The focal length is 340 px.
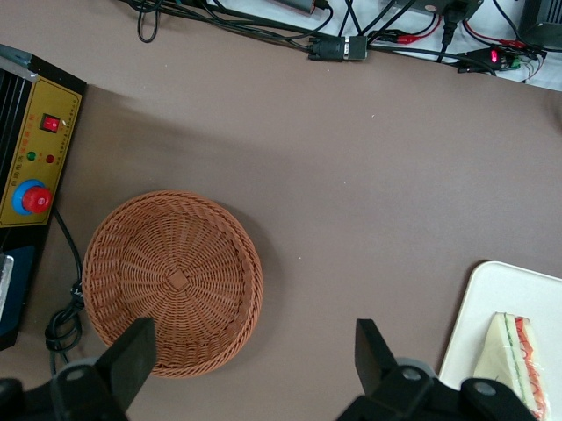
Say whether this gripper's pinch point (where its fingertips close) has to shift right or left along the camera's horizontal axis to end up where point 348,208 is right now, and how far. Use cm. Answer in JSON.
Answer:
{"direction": "right", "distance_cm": 11.6}

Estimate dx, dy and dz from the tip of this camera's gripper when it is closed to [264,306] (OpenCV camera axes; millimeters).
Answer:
(-19, 99, 399)

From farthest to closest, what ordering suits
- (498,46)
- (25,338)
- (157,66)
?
(25,338) → (157,66) → (498,46)

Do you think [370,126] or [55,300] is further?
[55,300]

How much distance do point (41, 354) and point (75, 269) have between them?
169 millimetres

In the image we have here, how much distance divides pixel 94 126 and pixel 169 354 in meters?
0.41

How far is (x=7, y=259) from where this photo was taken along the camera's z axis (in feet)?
1.64

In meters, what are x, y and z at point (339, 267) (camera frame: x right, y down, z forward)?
(0.090, 0.084, 0.548)

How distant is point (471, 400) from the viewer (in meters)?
0.09

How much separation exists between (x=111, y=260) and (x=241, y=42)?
42.0 centimetres

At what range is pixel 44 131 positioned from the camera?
51.6cm

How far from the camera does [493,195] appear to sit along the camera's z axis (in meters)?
0.52

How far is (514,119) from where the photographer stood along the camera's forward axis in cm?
51.5

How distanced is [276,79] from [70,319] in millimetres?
547

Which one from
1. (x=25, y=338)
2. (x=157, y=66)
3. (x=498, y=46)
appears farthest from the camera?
(x=25, y=338)

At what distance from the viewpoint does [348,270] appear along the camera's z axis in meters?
0.55

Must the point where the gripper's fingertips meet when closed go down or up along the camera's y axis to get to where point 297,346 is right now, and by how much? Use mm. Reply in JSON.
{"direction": "down", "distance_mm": 163}

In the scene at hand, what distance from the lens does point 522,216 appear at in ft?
1.70

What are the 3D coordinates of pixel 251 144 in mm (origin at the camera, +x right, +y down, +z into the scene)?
(-52, -116, 559)

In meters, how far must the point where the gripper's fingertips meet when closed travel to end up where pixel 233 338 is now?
0.39

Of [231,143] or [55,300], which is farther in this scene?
[55,300]

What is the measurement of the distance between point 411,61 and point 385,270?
0.33 m

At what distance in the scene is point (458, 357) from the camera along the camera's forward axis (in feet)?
1.74

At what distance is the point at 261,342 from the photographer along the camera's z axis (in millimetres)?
565

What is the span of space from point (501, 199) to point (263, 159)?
14.78 inches

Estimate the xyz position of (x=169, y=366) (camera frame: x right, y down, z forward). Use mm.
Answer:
(-180, 238, 534)
